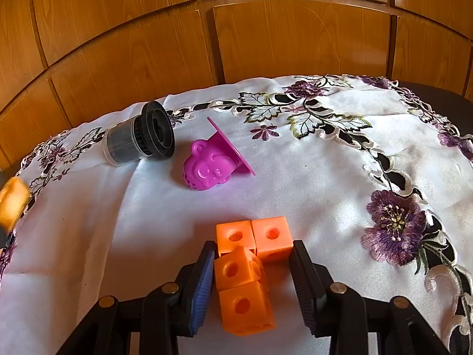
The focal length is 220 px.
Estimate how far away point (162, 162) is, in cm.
19.8
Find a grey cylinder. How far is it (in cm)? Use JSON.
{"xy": [139, 139], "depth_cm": 17.4}
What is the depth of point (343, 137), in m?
0.198
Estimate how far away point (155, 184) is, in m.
0.176
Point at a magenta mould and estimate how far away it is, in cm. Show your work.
Position in the image: (212, 166)
Edges: (185, 181), (231, 143)
Span in pixels = sqrt((231 - 185)**2 + (181 - 143)**2) = 60 px
Physical span ~ 4.3 cm
Depth = focal length * physical span / span in pixels = 220 * 4.3 / 60 = 15.8 cm
